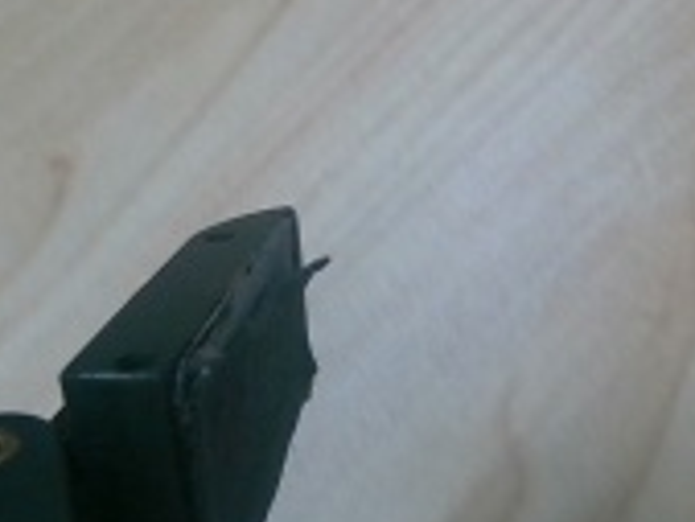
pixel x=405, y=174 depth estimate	0.166 m
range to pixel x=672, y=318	0.142 m
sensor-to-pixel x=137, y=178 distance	0.176 m
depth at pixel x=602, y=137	0.162 m
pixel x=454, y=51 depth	0.178 m
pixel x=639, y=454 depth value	0.133 m
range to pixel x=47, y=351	0.163 m
